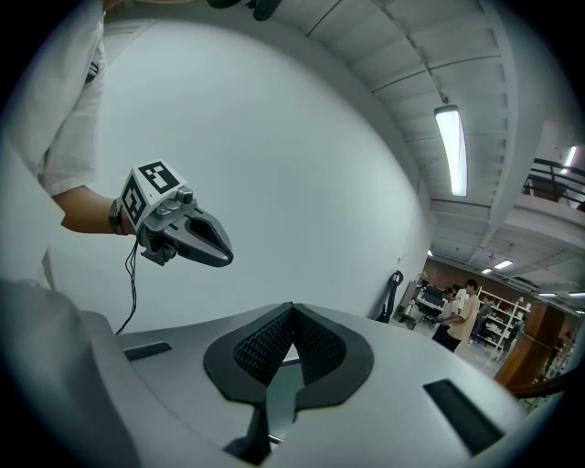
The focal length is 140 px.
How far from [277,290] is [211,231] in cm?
65.6

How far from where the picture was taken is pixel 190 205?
0.200 m

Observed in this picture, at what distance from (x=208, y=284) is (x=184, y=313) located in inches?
8.94

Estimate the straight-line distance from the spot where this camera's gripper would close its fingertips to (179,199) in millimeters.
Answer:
216

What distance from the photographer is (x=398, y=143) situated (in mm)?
1059

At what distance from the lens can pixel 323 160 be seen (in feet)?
2.370

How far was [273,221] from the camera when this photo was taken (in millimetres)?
672

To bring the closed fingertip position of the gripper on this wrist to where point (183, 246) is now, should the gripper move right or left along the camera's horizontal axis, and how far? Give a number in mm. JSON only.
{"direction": "left", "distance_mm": 134}

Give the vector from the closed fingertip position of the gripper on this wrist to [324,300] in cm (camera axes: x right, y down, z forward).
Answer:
(24.1, 44.4, 87.6)

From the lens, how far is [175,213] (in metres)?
0.166

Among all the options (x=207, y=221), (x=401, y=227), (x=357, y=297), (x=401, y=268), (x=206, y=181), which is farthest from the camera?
(x=401, y=268)

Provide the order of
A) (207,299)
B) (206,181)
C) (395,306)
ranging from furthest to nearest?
(395,306)
(207,299)
(206,181)

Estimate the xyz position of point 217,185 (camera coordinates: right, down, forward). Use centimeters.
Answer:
(-32.0, -21.0, 51.8)

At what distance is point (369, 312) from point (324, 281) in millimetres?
1126

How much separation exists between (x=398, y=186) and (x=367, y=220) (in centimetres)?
62.6

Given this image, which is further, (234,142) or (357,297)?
(357,297)

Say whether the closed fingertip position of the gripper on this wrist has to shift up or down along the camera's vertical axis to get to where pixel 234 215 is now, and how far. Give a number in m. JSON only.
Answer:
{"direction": "up", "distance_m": 0.141}

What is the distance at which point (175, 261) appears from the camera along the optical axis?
1.605ft

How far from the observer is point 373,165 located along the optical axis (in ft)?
3.045

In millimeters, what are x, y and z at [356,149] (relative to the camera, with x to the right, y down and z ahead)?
(442, -597, 821)

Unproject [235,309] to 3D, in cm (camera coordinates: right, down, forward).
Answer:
(-31.9, 40.9, 67.4)

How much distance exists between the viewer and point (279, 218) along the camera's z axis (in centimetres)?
68.1

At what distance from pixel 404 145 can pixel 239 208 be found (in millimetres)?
1807

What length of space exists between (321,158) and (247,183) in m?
0.438

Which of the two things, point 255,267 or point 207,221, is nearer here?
point 207,221

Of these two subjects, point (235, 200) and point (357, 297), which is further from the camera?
point (357, 297)

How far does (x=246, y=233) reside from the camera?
0.623 meters
